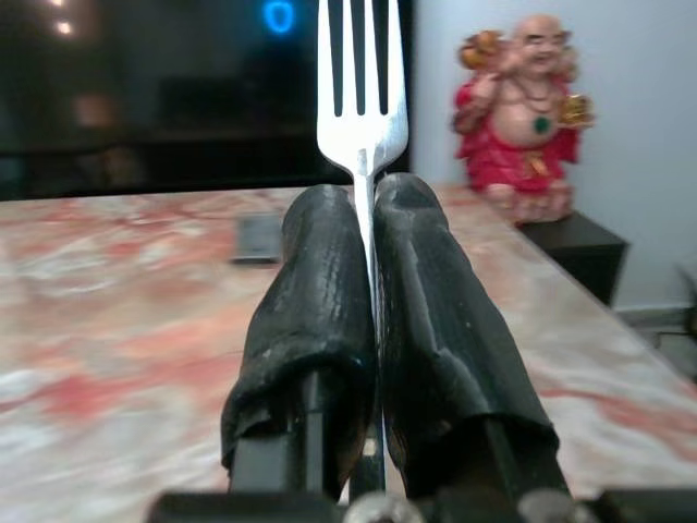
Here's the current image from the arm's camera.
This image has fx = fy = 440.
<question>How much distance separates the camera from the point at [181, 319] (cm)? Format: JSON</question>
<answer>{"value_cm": 43.2}</answer>
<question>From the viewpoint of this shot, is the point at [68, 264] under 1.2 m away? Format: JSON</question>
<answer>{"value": true}</answer>
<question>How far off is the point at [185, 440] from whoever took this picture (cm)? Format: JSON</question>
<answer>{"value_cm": 29.8}</answer>
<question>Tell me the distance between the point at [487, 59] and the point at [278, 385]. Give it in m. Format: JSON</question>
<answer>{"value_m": 1.133}</answer>
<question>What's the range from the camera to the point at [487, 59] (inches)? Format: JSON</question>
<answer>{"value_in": 40.7}</answer>
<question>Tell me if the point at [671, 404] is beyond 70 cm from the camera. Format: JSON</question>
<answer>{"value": false}</answer>
